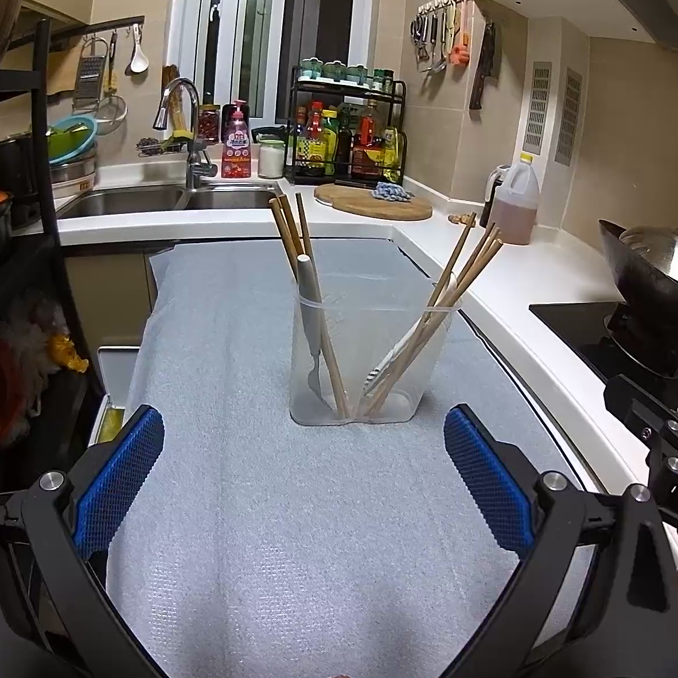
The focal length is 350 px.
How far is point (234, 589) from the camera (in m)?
0.200
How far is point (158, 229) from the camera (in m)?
0.716
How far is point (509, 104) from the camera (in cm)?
77.8
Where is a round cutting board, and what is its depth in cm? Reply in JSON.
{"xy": [344, 199], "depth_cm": 92.5}
